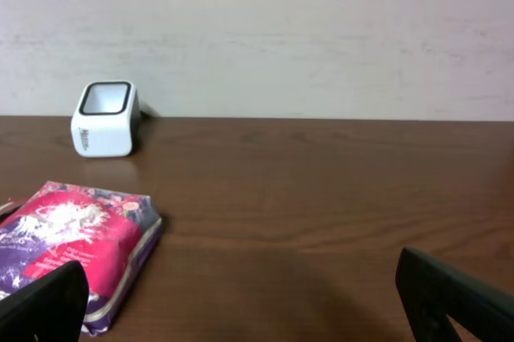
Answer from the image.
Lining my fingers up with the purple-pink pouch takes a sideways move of 0.122 m to the left.
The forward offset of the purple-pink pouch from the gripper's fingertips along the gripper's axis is 0.145 m.
